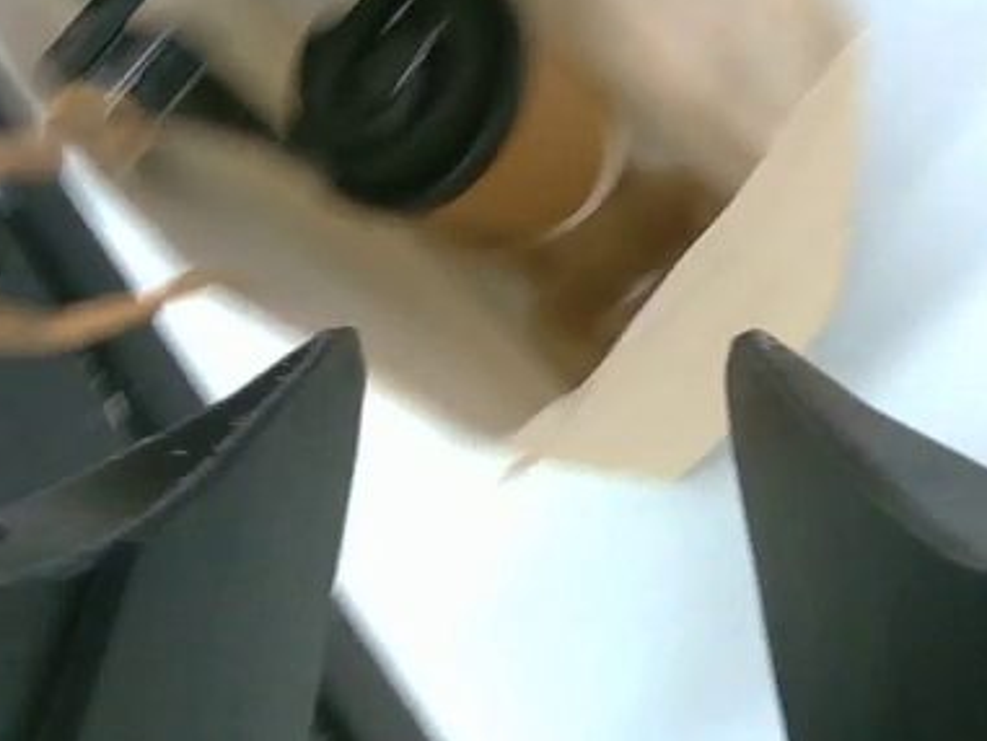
1. How far are the gripper fingertips from the cup at (534,156)? A rough figure will do. Tell me briefly.
Roughly 19 centimetres.
